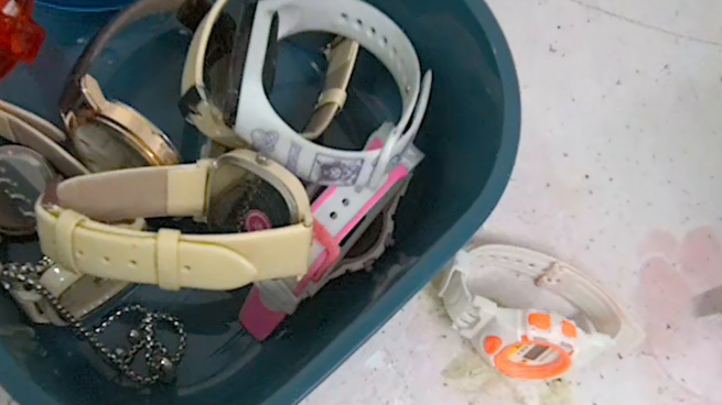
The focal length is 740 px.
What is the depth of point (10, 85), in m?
0.246
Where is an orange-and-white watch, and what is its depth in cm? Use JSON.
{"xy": [537, 343], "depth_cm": 24.9}
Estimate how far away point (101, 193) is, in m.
0.210
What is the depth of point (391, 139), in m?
0.216
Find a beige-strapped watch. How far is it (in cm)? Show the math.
Pixel: (82, 210)
Endpoints: (43, 251), (310, 207)
Apparent span = √((310 - 43)² + (251 - 207)²) = 271 px
True span ≈ 7.1 cm
Depth = focal length · true span / apparent span = 740 · 7.1 / 271 = 19.4 cm
